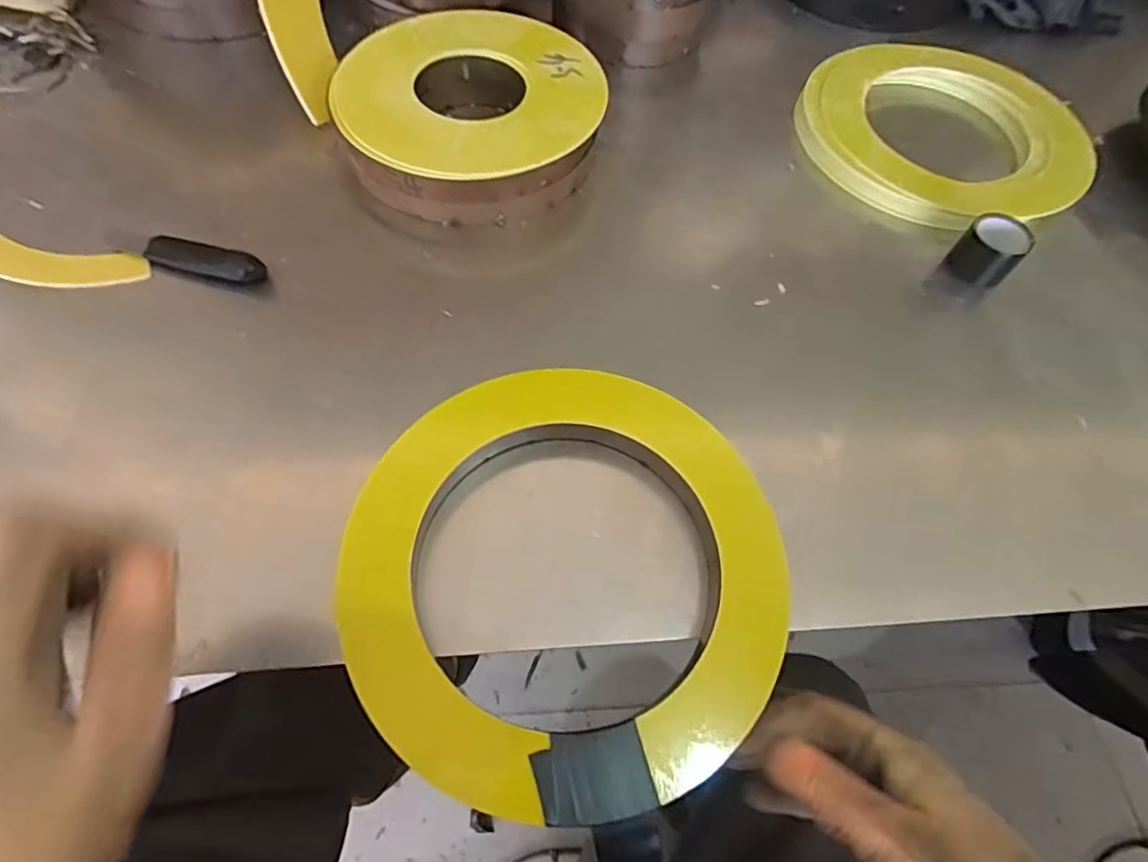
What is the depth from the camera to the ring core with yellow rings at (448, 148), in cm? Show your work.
Opposite edges: (326, 103), (609, 103)
Actual size across the line of sight ≈ 20.9 cm
Apparent size = 609 - 326 = 283 px
Focal length ≈ 600 px
Distance = focal length × actual size / apparent size = 600 × 20.9 / 283 = 44.3 cm
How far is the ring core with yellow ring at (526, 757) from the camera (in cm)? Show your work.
Opposite edges: (560, 368), (560, 827)
Actual size across the line of sight ≈ 22.7 cm
Apparent size = 827 - 368 = 459 px
Distance = focal length × actual size / apparent size = 600 × 22.7 / 459 = 29.7 cm
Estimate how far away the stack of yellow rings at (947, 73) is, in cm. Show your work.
Opposite edges: (795, 102), (1096, 176)
Actual size across the line of sight ≈ 25.2 cm
Apparent size = √((1096 - 795)² + (176 - 102)²) = 310 px
Distance = focal length × actual size / apparent size = 600 × 25.2 / 310 = 48.8 cm
